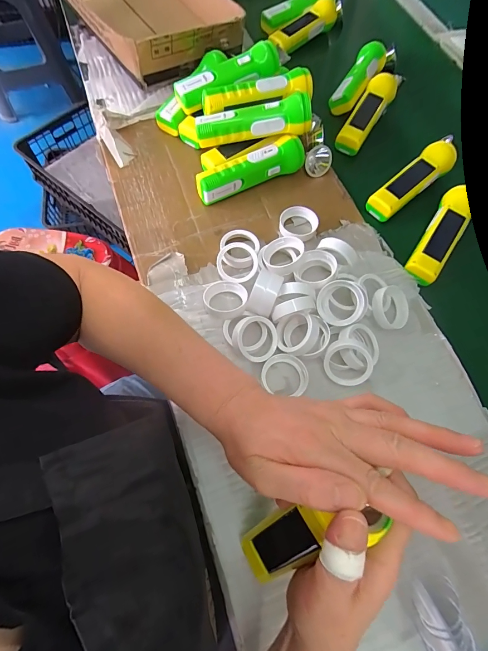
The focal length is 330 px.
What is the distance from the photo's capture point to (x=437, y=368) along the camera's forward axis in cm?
38.0

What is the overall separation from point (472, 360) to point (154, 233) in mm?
739

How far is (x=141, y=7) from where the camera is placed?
628 mm

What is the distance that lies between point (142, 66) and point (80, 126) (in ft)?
2.90

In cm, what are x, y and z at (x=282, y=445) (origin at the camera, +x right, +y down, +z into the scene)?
(2.4, 7.6, 20.5)

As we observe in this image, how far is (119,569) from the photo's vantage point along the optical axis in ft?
0.57

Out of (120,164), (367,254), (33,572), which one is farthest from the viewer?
(120,164)

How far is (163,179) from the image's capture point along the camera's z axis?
0.48 meters

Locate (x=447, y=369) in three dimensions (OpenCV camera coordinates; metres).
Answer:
(0.237, 0.051, 0.379)

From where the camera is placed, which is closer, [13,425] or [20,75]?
[13,425]

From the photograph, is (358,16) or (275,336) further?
(358,16)

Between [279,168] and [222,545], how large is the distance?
0.46m

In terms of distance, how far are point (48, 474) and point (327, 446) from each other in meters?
0.16

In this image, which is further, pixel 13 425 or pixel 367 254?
pixel 367 254

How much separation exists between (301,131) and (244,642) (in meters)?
0.57

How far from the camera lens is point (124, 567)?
176 mm

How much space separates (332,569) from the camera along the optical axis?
0.573 feet

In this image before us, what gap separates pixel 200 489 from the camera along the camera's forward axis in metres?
0.33

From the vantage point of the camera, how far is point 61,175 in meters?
1.19

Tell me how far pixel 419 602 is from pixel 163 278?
42.8 cm

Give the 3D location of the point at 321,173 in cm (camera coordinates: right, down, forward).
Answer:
(11.6, -22.7, 48.6)

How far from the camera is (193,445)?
13.66 inches

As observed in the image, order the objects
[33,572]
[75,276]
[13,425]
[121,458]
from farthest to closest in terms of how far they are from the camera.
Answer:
[75,276], [121,458], [13,425], [33,572]
